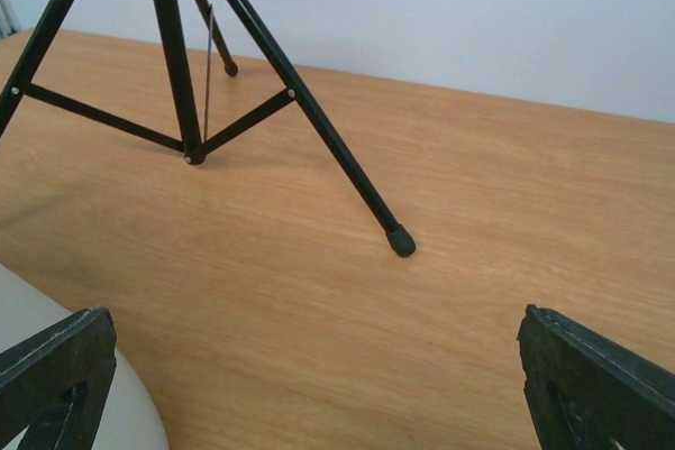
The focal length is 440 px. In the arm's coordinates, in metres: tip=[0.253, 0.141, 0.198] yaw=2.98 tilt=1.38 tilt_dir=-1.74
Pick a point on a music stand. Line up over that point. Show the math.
Music stand: pixel (172, 46)
Going straight down, the gripper lands: below the image
Gap right in the image: about -0.117 m
Gap up in the image: about 0.298 m
Image right, in the arm's axes = (cos(yaw), sin(yaw)) = (cos(2.98), sin(2.98)) = (-0.987, 0.161)
Image up, in the arm's axes = (-sin(yaw), cos(yaw)) = (-0.161, -0.987)
Move = gap right * image right + gap up * image up = -0.117 * (-0.987, 0.161) + 0.298 * (-0.161, -0.987) = (0.068, -0.313) m
Goal = tip + move = (0.253, 0.141) + (0.068, -0.313) = (0.321, -0.172) m
Length of the move = sqrt(0.068^2 + (-0.313)^2) = 0.320 m
Lined up to begin with (within 0.02 m)? 0.320 >= 0.02, so no
